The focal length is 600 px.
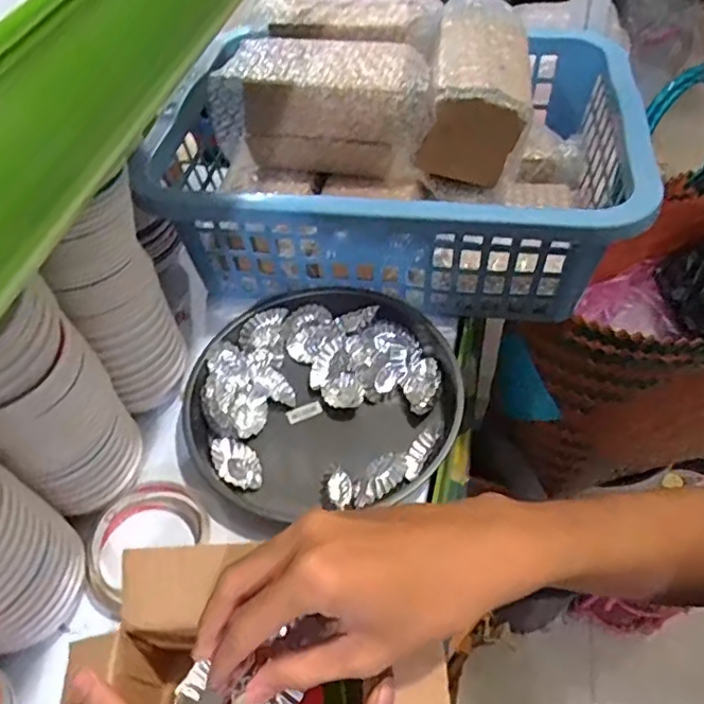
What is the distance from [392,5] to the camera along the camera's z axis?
1.803ft

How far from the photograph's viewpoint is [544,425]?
2.196ft

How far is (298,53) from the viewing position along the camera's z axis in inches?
20.50

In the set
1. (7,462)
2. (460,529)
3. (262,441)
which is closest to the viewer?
(460,529)

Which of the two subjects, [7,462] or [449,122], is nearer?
[7,462]

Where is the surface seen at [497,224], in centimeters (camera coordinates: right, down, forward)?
(10.5, -9.2, 43.2)

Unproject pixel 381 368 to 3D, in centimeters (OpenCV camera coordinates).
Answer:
(2.4, 1.4, 50.5)

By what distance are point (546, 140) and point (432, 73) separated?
6.53 inches

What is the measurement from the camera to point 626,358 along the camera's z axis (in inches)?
22.11

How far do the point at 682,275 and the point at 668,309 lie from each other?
1.75 inches

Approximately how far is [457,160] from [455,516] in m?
0.35

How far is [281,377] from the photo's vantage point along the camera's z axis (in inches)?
20.73

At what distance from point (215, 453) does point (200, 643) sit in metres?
0.19

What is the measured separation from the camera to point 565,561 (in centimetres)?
28.5

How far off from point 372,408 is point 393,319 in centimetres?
8.1

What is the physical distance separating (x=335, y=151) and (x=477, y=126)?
0.12m

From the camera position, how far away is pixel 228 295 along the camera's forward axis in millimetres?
578

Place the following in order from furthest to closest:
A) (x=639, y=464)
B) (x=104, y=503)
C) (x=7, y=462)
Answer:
1. (x=639, y=464)
2. (x=104, y=503)
3. (x=7, y=462)

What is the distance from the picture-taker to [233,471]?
1.541 ft

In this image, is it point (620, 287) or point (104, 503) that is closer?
point (104, 503)

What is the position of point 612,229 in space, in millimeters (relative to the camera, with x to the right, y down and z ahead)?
(182, -86, 421)

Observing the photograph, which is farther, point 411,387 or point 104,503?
point 411,387

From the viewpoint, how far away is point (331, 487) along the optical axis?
1.485 ft
